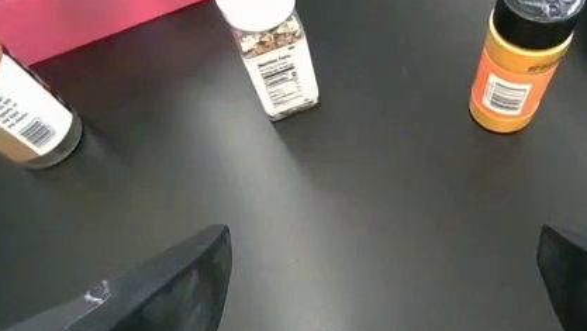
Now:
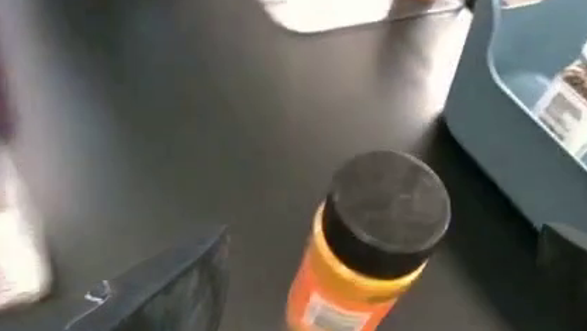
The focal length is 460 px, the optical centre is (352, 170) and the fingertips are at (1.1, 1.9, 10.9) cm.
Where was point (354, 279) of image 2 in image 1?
[517, 53]
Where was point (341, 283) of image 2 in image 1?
[509, 59]
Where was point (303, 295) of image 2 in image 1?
[483, 79]
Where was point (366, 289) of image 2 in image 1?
[527, 60]
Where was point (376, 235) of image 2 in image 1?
[532, 14]
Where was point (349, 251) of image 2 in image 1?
[515, 31]
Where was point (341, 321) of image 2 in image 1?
[510, 96]
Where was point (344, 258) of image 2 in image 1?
[511, 38]
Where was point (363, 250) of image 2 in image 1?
[523, 29]
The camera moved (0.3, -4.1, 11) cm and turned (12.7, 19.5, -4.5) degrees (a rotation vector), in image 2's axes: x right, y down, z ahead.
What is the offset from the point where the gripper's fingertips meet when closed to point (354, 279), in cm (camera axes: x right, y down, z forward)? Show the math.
In image 1: (517, 53)
Lens distortion: small
Corrected for the turn = (517, 53) rotated by (-12.7, -19.5, 4.5) degrees = (355, 168)
Parallax in y = 168 - 279 = -111 px
Pixels from centre = 168 - 170 = -2 px
Depth = (focal length * move down - pixels from centre * move ahead) / parallax = (460 * (-4.1) - (-2) * 11) / (-111) = (-1886 - (-22)) / (-111) = -1864 / (-111) = 16.8 cm
Right of the camera = (x - centre x) * depth / focal length = (354 - 352) * 16.8 / 460 = 0.1 cm
Down from the camera = (y - centre y) * depth / focal length = (279 - 170) * 16.8 / 460 = 4.0 cm
Offset = (right, down, depth) - fingertips = (0.1, 4.0, 16.8) - (1.1, 1.9, 10.9) = (-1.0, 2.1, 5.9) cm
Between the fingers? no
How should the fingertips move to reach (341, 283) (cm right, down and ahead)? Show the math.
In image 1: (509, 59)
Lens distortion: small
Corrected for the turn = (509, 59) rotated by (-12.7, -19.5, 4.5) degrees = (348, 173)
Parallax in y = 173 - 283 = -110 px
Pixels from centre = 173 - 170 = 3 px
Depth = (focal length * move down - pixels from centre * move ahead) / parallax = (460 * (-4.1) - 3 * 11) / (-110) = (-1886 - 33) / (-110) = -1919 / (-110) = 17.4 cm
Right of the camera = (x - centre x) * depth / focal length = (341 - 352) * 17.4 / 460 = -0.4 cm
Down from the camera = (y - centre y) * depth / focal length = (283 - 170) * 17.4 / 460 = 4.3 cm
Offset = (right, down, depth) - fingertips = (-0.4, 4.3, 17.4) - (1.1, 1.9, 10.9) = (-1.5, 2.4, 6.5) cm
Between the fingers? no
